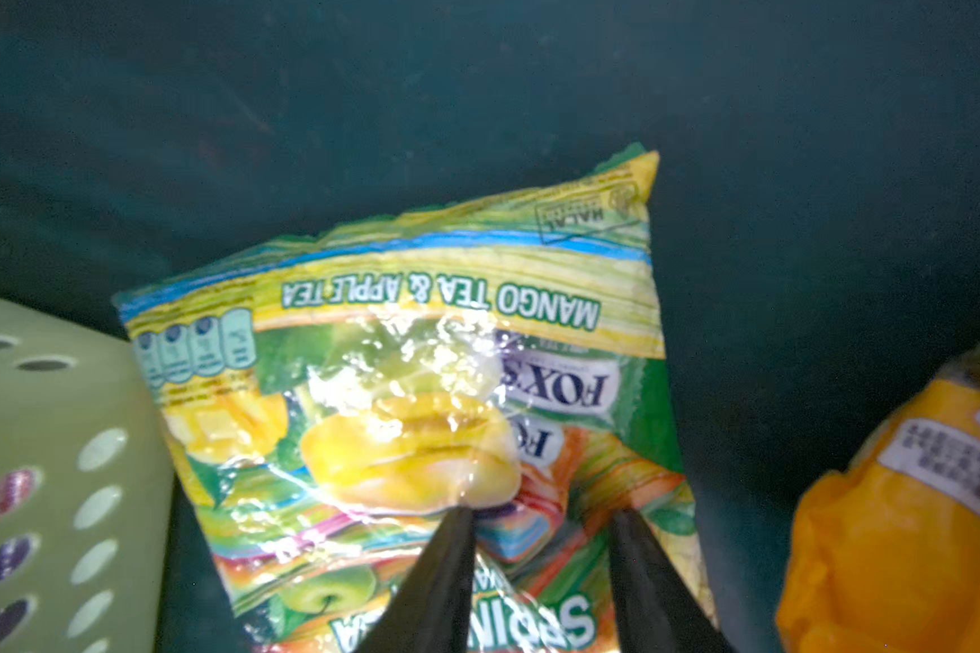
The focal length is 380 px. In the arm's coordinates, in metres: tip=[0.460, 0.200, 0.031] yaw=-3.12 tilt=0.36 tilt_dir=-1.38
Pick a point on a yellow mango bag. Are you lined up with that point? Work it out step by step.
Yellow mango bag: pixel (926, 573)
Where the gripper would land: (537, 532)
Error right in the picture ≈ 0.066 m
Error up in the picture ≈ 0.015 m (measured in the arm's xy plane; from this camera angle, the point appears below the landing spot)
Picture right, in the arm's axes = (cos(yaw), sin(yaw)) = (cos(-3.12), sin(-3.12)) = (-1.000, -0.022)
Picture up, in the arm's axes = (-sin(yaw), cos(yaw)) = (0.022, -1.000)
Move = error right × picture right + error up × picture up = 0.066 × (-1.000, -0.022) + 0.015 × (0.022, -1.000) = (-0.066, -0.016) m
Goal = tip + move = (0.460, 0.200) + (-0.066, -0.016) = (0.394, 0.184) m
Distance to move = √((-0.066)² + (-0.016)²) = 0.068 m
Lined up (within 0.02 m)? 0.068 ≥ 0.02, so no
